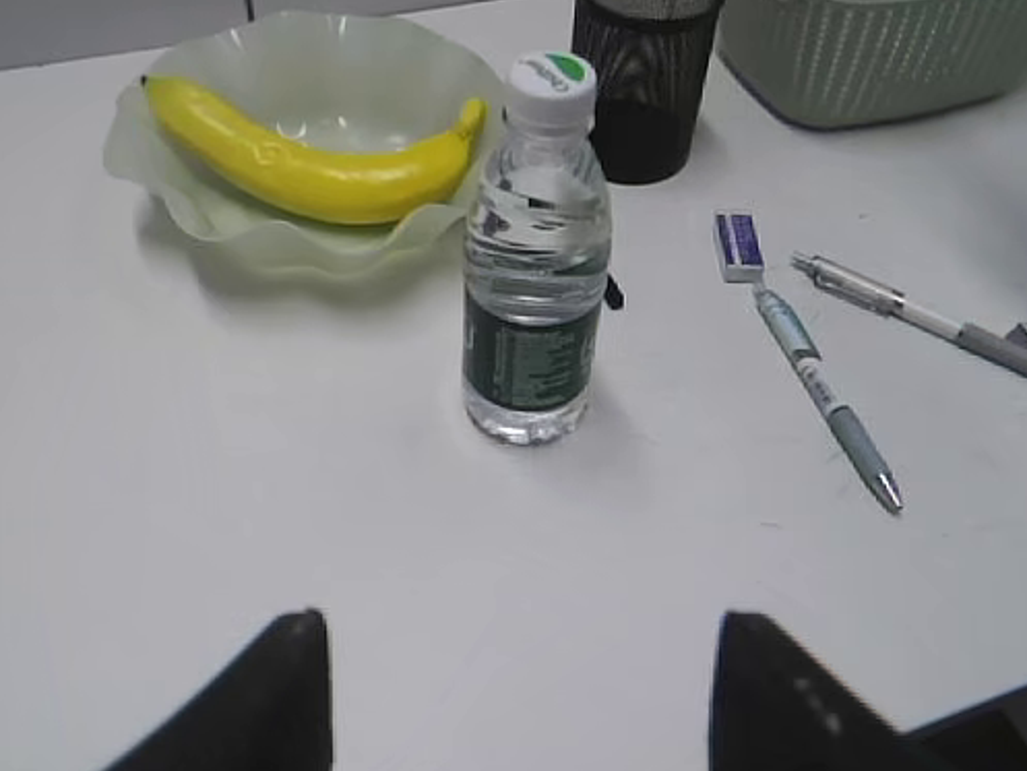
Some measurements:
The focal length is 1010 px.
Edge to edge, the bottle spans 2 inches.
Measured from the camera, the bottle is 15 inches away.
